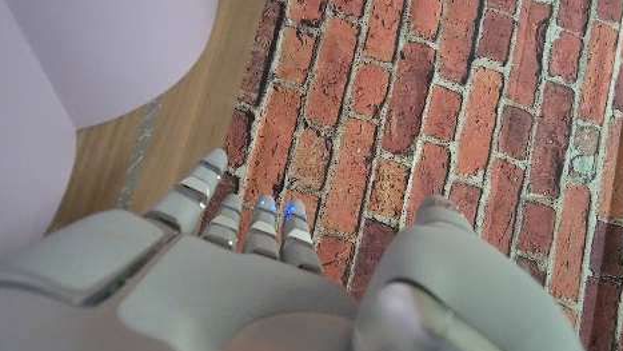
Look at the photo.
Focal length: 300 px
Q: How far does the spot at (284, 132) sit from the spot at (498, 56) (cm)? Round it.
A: 40 centimeters.
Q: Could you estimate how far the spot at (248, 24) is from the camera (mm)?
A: 438 millimeters.
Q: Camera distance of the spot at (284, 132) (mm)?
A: 491 millimeters.
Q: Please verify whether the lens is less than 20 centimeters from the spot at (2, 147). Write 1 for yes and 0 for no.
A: 1
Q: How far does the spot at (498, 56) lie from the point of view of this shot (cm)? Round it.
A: 54 centimeters.
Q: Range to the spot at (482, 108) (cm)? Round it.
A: 53 centimeters.
